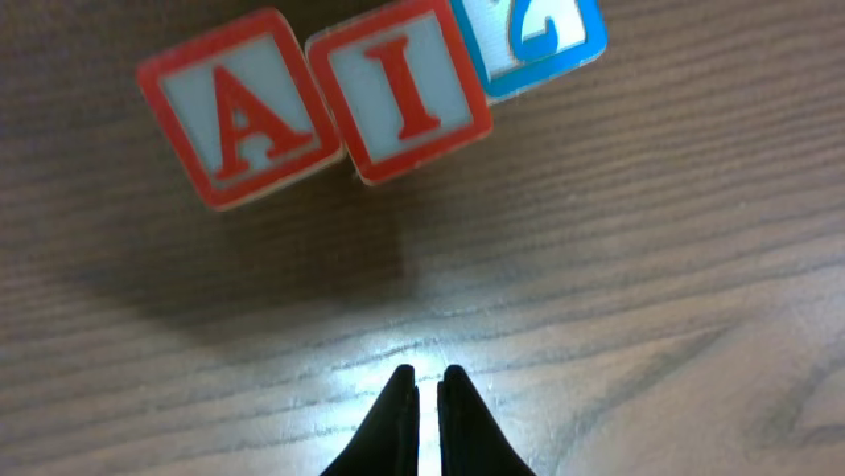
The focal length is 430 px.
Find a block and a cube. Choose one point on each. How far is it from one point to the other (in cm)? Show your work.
Block: at (230, 90), depth ~ 8.1 cm
Cube: at (532, 39), depth ~ 8.8 cm
Offset in the image plane ~ 6.1 cm
Depth offset = 8.8 - 8.1 = 0.7 cm
Straight-line distance = sqrt(offset in the image plane**2 + depth offset**2) = sqrt(6.1**2 + 0.7**2) = 6.1 cm
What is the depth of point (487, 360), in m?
0.131
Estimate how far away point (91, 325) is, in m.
0.112
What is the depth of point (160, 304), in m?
0.114
